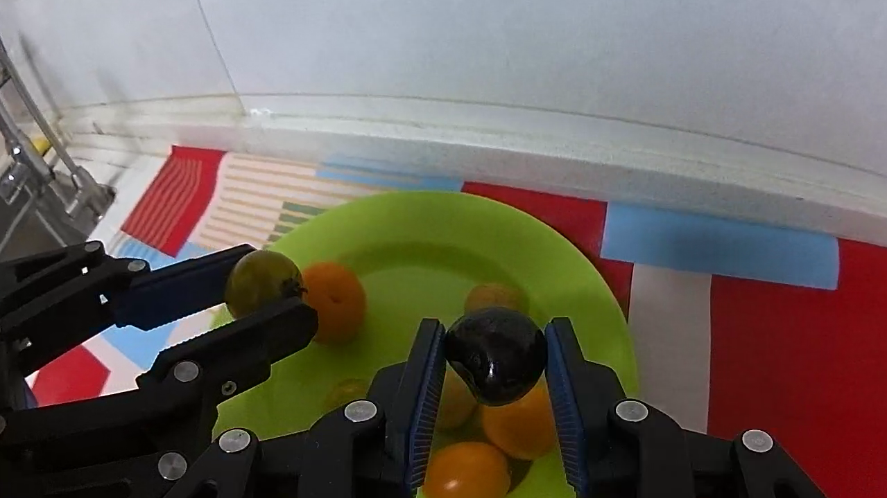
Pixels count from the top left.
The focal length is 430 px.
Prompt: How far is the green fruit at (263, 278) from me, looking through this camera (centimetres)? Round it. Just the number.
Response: 13

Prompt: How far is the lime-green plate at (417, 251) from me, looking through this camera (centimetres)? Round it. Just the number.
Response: 23

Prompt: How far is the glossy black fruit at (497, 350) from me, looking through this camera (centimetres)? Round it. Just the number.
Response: 11

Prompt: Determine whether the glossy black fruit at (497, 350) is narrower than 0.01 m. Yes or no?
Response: no

